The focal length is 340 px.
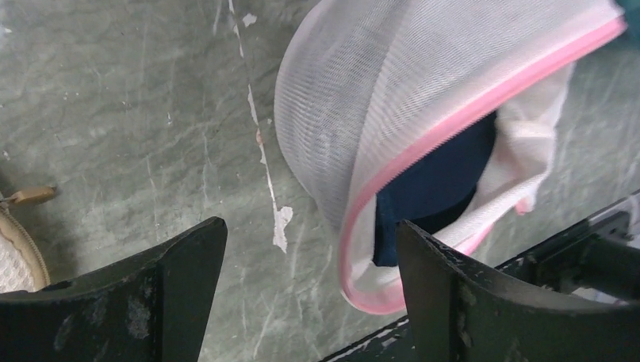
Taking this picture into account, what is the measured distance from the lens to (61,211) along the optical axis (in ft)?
0.59

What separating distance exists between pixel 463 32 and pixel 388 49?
0.094 ft

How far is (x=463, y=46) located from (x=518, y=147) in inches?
4.13

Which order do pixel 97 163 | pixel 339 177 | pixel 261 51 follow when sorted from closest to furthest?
1. pixel 339 177
2. pixel 97 163
3. pixel 261 51

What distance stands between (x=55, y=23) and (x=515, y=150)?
0.26 m

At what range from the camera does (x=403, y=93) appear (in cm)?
13.2

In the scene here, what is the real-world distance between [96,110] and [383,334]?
27.1cm

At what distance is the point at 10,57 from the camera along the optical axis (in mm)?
160

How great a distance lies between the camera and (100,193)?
18.5cm

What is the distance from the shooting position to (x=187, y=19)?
0.19m

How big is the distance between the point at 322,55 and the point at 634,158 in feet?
1.64

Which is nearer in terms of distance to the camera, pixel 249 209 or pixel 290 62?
pixel 290 62

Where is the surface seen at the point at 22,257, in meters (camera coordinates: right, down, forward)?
(-0.133, 0.034, 0.153)

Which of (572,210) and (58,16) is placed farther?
(572,210)

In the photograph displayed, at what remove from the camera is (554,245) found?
391 millimetres

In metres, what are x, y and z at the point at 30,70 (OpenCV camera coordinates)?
(-0.138, -0.053, 0.164)

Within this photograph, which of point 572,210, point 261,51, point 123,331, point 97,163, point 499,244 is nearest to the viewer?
point 123,331

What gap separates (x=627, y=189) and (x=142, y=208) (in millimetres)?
579

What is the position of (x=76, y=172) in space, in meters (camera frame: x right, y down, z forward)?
(-0.127, -0.005, 0.179)

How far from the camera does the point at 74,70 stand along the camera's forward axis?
17.1 centimetres

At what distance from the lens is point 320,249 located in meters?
0.25

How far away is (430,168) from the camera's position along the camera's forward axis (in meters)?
0.21

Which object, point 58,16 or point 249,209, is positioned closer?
point 58,16
